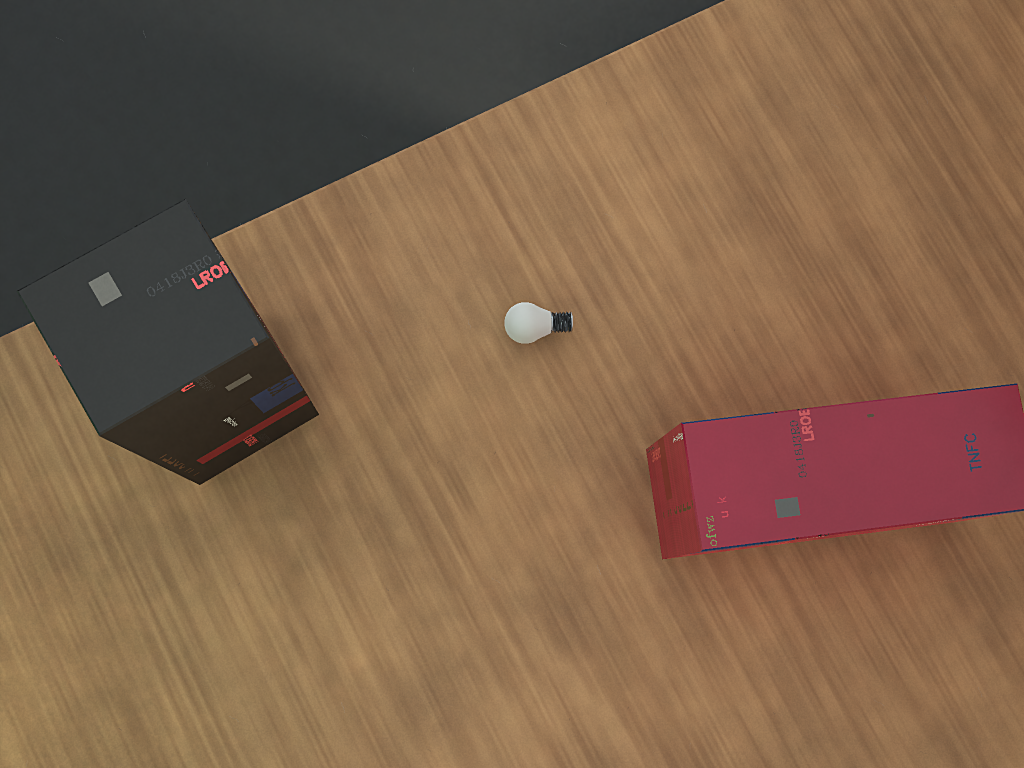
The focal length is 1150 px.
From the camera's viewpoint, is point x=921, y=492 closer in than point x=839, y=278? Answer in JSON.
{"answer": true}
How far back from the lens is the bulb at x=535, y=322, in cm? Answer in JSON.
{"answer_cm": 62.3}
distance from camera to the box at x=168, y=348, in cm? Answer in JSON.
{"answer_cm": 44.2}
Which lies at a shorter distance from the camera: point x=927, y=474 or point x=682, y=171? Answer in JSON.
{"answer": "point x=927, y=474"}
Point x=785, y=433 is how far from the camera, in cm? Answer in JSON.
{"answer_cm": 54.2}
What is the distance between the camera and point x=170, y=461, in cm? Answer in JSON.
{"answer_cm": 53.3}
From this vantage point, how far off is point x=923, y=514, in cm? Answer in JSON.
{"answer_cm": 53.9}
